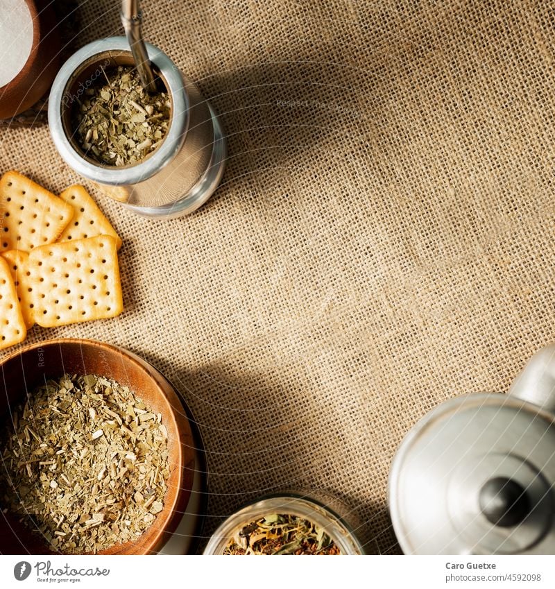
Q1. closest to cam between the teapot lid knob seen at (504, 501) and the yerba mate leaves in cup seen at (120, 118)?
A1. the teapot lid knob

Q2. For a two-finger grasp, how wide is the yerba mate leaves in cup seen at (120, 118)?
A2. 5.2 cm

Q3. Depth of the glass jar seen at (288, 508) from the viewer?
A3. 50.0 cm

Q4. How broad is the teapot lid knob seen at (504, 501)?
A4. 2.5 cm

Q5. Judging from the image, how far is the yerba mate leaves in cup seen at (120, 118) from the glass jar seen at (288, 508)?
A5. 23.9 cm

